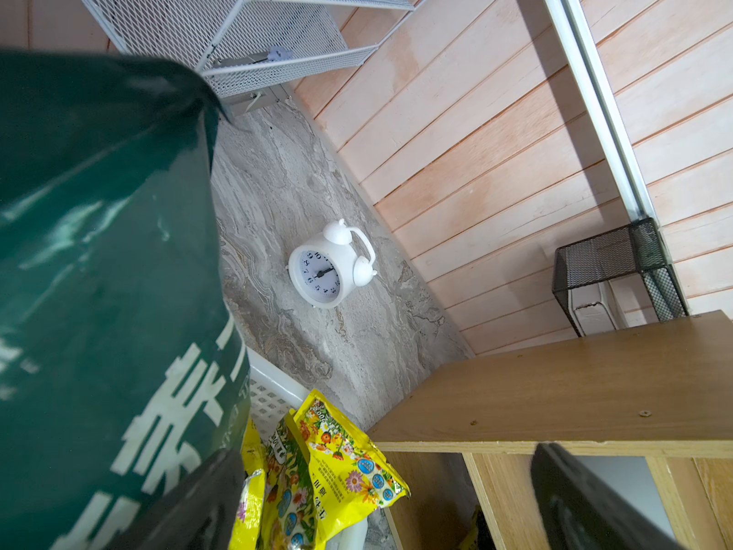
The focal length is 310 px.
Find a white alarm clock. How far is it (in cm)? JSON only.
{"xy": [326, 268], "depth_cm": 38.8}
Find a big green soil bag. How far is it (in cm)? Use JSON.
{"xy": [45, 197], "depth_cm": 5.8}
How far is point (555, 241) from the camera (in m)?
0.54
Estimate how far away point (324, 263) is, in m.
0.39
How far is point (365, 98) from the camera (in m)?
0.52
